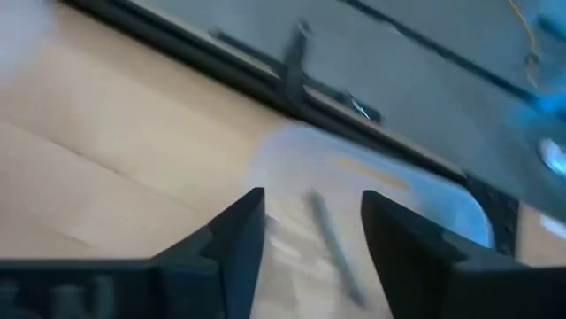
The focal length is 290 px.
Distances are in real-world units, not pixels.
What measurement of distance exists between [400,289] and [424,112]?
3.408 ft

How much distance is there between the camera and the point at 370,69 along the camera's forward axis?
3.261ft

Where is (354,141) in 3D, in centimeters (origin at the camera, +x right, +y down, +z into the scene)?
(6.6, -1.6, 26.4)

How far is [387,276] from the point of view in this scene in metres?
0.09

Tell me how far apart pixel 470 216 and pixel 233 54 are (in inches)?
10.51

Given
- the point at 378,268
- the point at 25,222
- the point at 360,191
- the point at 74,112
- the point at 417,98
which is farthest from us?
the point at 417,98

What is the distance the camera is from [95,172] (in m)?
0.20

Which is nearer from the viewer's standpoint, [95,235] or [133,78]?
[95,235]

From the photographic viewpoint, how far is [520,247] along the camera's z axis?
0.28 meters

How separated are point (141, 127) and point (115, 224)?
7.3cm

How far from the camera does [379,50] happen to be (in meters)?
1.05

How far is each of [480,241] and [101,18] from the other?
1.278 feet

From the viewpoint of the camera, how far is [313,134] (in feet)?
0.84

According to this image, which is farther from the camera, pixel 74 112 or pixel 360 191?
pixel 360 191

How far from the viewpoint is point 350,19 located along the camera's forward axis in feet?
3.49

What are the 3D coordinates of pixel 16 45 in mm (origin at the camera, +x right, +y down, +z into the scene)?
(-197, -84, 211)

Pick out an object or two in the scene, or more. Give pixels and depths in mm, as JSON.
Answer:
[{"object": "grey pencil", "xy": [332, 248], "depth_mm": 227}]

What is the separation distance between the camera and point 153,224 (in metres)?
0.20
